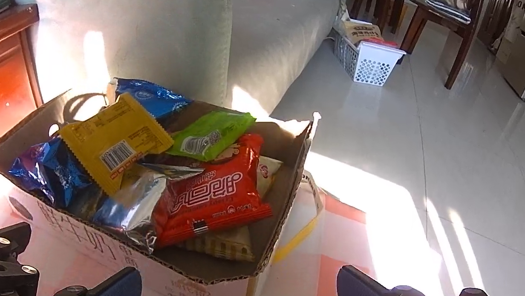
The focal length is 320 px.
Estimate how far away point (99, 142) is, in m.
0.231
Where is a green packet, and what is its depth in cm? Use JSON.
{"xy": [210, 137], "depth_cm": 26.3}
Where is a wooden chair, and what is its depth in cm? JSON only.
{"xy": [444, 21], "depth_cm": 134.3}
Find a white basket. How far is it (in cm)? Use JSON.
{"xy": [372, 64], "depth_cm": 122.8}
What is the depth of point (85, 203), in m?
0.250
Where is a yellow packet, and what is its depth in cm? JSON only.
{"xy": [116, 145], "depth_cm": 23.9}
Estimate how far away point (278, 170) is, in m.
0.317
